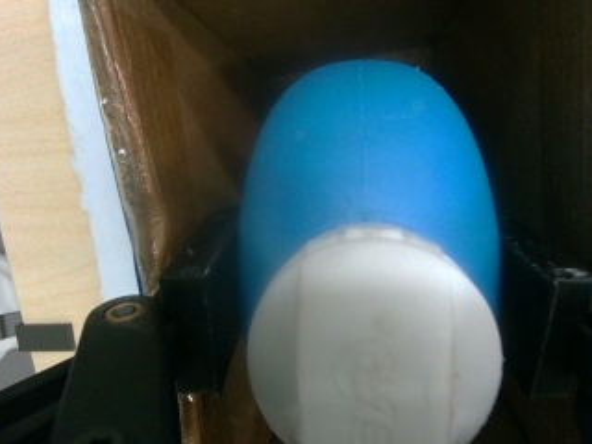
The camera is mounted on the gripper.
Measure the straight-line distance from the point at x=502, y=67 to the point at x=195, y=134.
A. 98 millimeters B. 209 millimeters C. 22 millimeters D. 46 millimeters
A

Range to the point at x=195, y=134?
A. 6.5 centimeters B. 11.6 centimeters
B

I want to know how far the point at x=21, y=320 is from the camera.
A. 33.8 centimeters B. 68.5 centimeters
A

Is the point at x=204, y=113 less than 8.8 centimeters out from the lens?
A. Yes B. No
B

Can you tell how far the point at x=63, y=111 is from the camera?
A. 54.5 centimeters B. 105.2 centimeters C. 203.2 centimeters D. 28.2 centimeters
D

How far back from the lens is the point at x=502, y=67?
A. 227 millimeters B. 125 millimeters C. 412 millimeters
B

